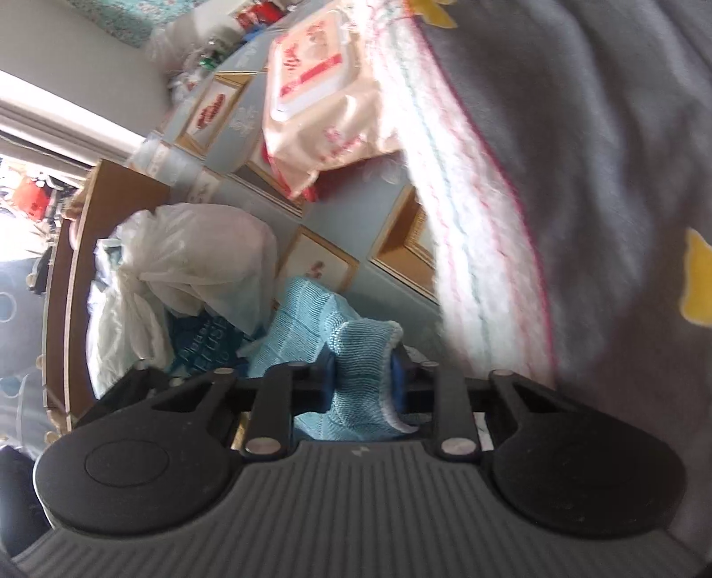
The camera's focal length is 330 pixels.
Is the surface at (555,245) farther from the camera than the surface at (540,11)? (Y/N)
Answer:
N
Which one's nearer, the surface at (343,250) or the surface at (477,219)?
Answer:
the surface at (477,219)
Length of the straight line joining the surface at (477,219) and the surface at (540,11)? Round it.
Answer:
16 cm
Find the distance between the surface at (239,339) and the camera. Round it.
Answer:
25 cm
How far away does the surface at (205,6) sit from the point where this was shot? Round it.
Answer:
120 cm
